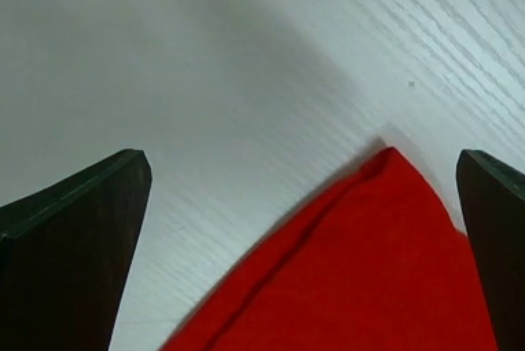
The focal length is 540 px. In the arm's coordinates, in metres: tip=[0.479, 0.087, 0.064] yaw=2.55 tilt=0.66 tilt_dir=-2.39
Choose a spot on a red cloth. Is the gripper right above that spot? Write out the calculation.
Red cloth: at (349, 321)
Going straight down, the gripper lands at: (282, 116)
Offset right in the image ~ 0.024 m
Offset up in the image ~ -0.088 m
Image right, in the arm's axes = (cos(yaw), sin(yaw)) = (cos(2.55), sin(2.55)) = (-0.830, 0.558)
Image up, in the arm's axes = (-sin(yaw), cos(yaw)) = (-0.558, -0.830)
Move = offset right * image right + offset up * image up = 0.024 * (-0.830, 0.558) + (-0.088) * (-0.558, -0.830) = (0.029, 0.086) m
Target = tip + move = (0.479, 0.087) + (0.029, 0.086) = (0.508, 0.173) m
Length of the move = sqrt(0.029**2 + 0.086**2) = 0.091 m
Lined up (within 0.02 m)? 0.091 >= 0.02, so no
